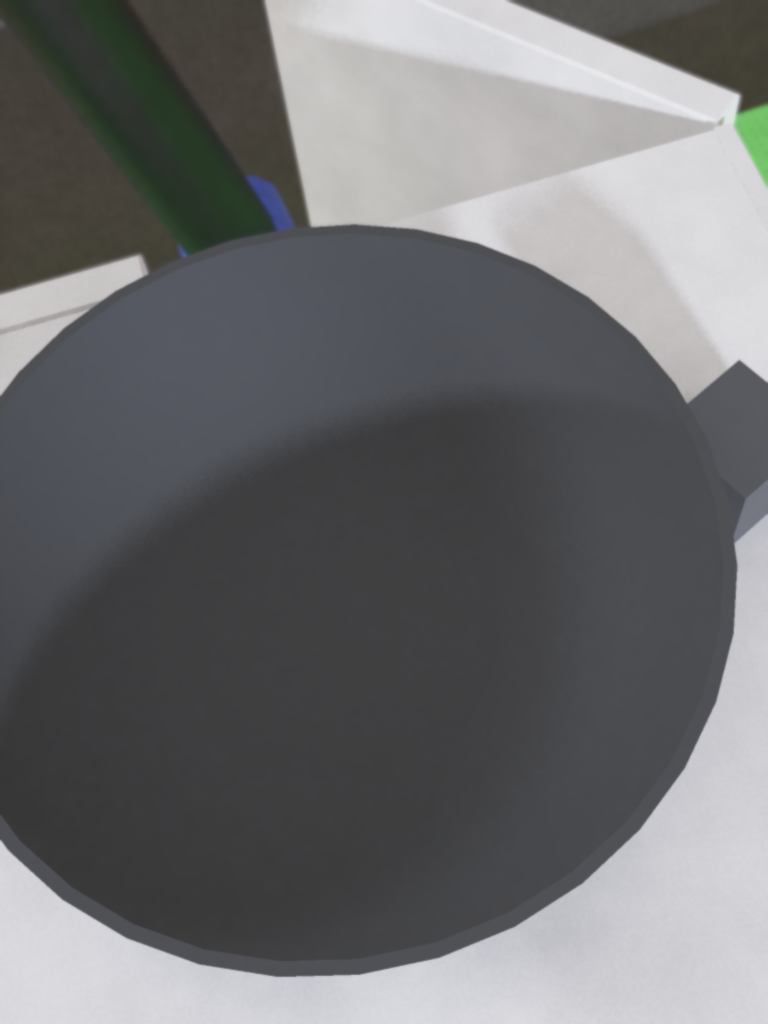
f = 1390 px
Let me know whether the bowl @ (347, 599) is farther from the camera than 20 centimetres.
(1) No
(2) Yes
2
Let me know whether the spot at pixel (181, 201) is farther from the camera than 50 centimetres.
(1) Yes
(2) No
1
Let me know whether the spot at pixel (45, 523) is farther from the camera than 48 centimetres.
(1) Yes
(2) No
2
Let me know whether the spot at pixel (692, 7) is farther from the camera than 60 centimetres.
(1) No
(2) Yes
2
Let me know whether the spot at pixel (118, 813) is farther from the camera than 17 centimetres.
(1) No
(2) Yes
2
